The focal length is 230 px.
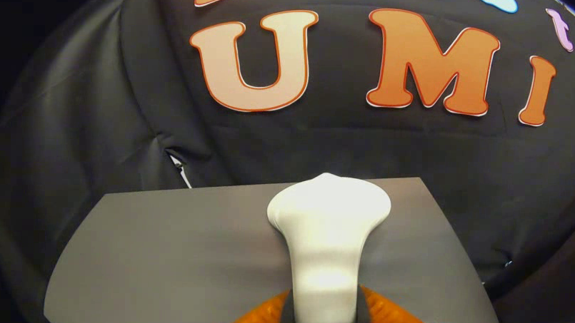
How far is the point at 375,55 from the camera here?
0.508m

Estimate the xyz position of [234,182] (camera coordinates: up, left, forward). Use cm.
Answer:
(-9.0, 20.7, 87.6)

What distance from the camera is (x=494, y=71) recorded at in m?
0.401

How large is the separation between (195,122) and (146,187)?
1.033 feet

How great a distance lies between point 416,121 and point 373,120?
0.129 m

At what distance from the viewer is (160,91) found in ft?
2.094

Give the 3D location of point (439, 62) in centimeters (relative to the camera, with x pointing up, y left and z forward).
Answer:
(32.9, -37.9, 45.8)

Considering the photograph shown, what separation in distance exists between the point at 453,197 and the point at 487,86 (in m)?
0.474

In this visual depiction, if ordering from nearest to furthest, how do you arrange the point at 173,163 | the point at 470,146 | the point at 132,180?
the point at 470,146 → the point at 132,180 → the point at 173,163

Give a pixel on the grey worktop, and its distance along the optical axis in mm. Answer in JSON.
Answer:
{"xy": [162, 254], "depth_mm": 182}

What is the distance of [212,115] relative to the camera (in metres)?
0.716

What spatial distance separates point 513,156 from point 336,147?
654 millimetres

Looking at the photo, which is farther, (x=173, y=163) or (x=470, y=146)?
(x=173, y=163)

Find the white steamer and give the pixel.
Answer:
[326, 247]

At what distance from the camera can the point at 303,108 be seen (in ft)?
2.126

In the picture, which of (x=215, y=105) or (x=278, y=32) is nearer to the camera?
(x=278, y=32)

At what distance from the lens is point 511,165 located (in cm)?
52.2

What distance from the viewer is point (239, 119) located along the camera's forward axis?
711 millimetres

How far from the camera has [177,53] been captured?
1.890ft
